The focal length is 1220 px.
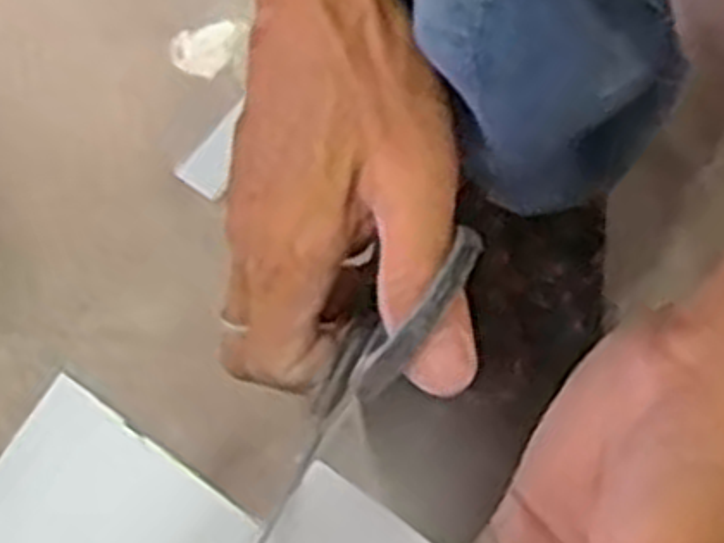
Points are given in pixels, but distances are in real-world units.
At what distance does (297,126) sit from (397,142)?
0.03 m

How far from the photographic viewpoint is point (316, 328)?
370 millimetres

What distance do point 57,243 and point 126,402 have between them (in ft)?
0.26

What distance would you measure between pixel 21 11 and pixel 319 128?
0.28 meters

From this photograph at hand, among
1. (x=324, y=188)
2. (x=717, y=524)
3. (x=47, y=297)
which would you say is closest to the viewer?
(x=717, y=524)

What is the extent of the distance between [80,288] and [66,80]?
10.4 cm

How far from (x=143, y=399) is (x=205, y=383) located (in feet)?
0.09

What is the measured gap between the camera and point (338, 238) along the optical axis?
353 millimetres

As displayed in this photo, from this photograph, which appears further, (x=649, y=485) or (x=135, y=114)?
(x=135, y=114)

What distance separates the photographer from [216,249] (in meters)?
0.54

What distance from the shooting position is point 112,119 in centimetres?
55.1

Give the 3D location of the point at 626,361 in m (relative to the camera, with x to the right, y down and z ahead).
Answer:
(0.072, 0.024, 0.347)

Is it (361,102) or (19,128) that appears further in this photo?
(19,128)

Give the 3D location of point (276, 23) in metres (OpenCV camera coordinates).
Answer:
(-0.025, -0.073, 0.358)

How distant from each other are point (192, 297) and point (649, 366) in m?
0.24

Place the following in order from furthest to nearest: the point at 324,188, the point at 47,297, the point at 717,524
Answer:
1. the point at 47,297
2. the point at 324,188
3. the point at 717,524

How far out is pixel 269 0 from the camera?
359mm

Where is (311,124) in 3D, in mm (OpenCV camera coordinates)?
(-15, -42, 349)

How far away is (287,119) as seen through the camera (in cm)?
35.5

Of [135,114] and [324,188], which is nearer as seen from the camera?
[324,188]

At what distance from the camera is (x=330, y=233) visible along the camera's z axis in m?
0.35

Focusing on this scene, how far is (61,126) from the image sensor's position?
547 mm

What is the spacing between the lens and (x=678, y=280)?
0.54m
